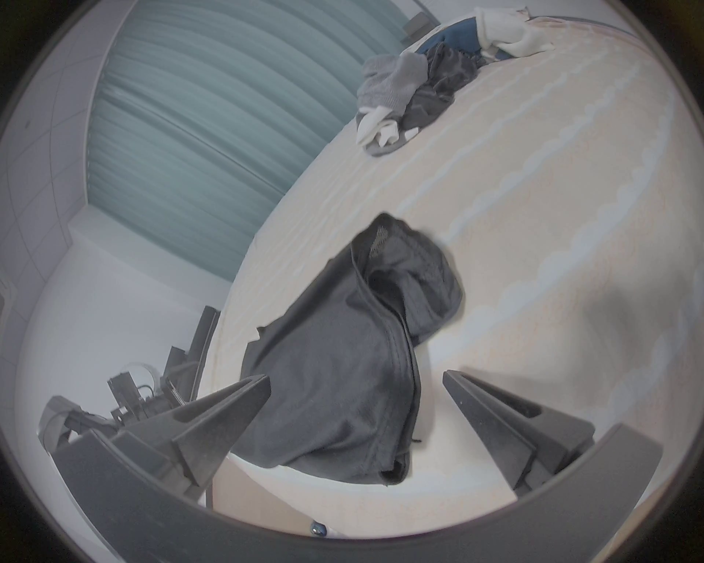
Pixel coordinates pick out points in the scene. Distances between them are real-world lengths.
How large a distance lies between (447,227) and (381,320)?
0.10 meters

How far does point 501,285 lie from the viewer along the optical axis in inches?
3.82

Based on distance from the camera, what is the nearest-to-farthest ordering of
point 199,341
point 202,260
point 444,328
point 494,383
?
point 494,383
point 444,328
point 199,341
point 202,260

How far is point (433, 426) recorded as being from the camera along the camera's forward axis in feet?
0.29

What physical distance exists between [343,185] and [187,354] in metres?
2.46

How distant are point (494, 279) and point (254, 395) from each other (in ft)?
0.48

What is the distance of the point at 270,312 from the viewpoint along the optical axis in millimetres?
367

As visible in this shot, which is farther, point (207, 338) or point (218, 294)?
point (218, 294)

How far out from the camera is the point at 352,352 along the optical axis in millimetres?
145

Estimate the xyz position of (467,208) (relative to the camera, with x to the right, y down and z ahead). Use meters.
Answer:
(0.096, -0.060, 0.136)

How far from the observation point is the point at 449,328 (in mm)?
111

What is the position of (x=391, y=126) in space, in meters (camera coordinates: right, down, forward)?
(0.064, -0.254, 0.254)

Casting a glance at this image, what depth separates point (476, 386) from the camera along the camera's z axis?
6.6 cm

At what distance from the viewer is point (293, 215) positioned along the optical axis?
626 millimetres

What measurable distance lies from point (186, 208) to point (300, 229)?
1.98 metres

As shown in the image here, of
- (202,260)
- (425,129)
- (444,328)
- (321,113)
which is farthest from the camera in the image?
(202,260)

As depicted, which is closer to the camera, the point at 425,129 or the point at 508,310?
the point at 508,310

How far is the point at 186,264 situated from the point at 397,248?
2.91m

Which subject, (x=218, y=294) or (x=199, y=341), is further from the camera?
(x=218, y=294)

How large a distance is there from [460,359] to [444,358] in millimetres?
10

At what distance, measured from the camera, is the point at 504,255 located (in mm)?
102

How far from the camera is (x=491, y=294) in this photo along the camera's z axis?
100 mm

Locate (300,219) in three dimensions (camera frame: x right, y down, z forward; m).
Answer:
(-0.147, -0.178, 0.518)
